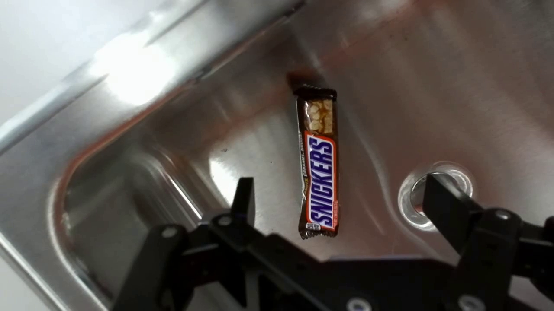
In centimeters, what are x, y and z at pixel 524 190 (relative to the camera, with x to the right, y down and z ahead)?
(21.3, 3.4, 27.5)

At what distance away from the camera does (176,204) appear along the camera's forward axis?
0.853ft

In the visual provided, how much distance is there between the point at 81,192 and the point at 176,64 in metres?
0.100

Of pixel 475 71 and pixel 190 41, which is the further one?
pixel 475 71

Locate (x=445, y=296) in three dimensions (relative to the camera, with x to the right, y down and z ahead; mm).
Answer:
(37, 32, 71)

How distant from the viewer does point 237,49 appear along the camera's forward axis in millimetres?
147

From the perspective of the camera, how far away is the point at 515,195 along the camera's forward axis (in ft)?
0.908

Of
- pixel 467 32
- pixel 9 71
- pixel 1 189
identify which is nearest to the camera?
pixel 1 189

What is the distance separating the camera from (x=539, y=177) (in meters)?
0.271

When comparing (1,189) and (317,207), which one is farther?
(317,207)

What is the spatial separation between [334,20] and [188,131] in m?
0.149

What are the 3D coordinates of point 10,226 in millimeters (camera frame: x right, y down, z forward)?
(-145, 41, 171)

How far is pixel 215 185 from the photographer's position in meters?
0.278

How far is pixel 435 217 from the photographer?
0.150m

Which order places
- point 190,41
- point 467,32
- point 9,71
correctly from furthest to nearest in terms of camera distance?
point 9,71 → point 467,32 → point 190,41

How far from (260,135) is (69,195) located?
14.4 cm

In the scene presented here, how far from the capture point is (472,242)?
92 mm

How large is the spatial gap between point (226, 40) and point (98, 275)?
6.16 inches

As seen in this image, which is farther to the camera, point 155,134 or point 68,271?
point 155,134

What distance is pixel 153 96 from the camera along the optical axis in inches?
6.05

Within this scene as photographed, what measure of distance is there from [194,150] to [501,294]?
23.7 cm

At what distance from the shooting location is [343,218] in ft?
0.948

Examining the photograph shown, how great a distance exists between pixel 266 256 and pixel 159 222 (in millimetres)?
187
